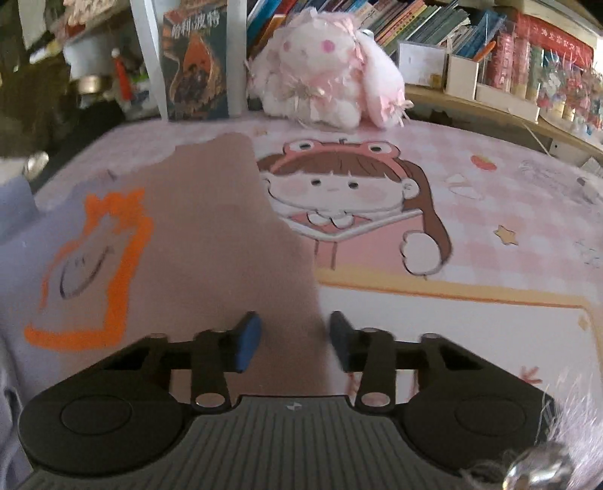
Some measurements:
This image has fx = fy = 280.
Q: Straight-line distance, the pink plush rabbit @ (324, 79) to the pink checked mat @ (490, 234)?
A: ~27.2 centimeters
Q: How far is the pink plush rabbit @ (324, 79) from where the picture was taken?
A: ~31.8 centimeters
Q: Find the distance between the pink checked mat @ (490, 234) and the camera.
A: ~20.6 centimeters
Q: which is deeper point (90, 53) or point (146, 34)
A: point (90, 53)
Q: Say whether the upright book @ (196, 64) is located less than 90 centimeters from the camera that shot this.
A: yes
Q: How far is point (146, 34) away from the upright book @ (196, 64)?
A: ~15.8 centimeters
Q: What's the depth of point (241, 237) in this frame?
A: ~19.7 centimeters
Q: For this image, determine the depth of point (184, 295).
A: ~16.3 centimeters
